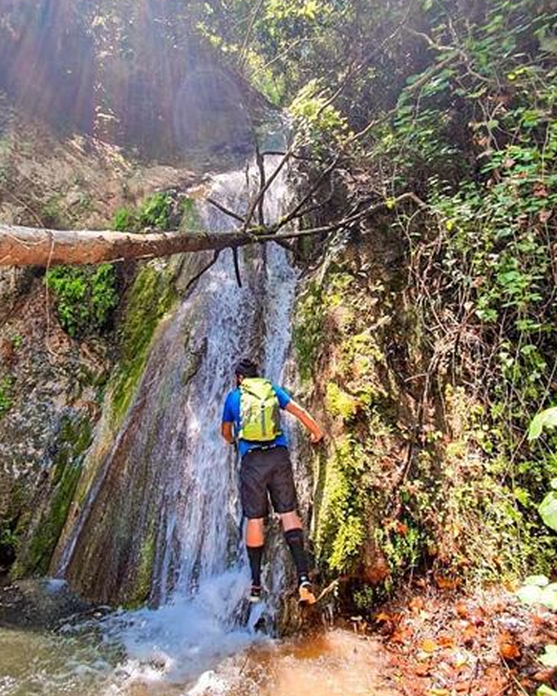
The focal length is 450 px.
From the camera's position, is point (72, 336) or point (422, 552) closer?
point (422, 552)

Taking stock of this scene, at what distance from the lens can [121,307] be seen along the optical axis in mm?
7109

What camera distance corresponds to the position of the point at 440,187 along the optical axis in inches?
192

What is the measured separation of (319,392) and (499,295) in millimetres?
1849

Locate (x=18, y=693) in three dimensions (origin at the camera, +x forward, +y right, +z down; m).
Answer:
(3.20, -1.80, 2.37)

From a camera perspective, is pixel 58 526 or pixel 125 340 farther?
pixel 125 340

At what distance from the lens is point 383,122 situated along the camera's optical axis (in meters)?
5.62

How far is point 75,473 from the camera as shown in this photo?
580 centimetres

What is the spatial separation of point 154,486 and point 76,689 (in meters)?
1.95

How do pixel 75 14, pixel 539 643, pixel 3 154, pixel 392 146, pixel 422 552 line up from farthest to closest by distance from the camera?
1. pixel 75 14
2. pixel 3 154
3. pixel 392 146
4. pixel 422 552
5. pixel 539 643

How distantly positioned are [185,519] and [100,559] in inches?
41.1

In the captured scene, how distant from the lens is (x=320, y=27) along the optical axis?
722 centimetres

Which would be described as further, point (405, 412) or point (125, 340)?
point (125, 340)

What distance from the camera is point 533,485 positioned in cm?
380

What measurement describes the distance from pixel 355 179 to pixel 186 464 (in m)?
4.18

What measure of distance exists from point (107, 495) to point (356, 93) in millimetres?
6409

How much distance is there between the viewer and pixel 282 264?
687 centimetres

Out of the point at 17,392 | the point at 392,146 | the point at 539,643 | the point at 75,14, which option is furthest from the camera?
the point at 75,14

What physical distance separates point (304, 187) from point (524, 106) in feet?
11.3

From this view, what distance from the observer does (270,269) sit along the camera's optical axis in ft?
22.6

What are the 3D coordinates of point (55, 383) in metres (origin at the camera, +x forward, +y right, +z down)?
(6.47, -3.28, 0.51)

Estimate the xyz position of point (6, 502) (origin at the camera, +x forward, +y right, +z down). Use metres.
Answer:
(5.65, -3.45, 1.95)

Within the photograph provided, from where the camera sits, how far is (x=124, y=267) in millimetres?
7428
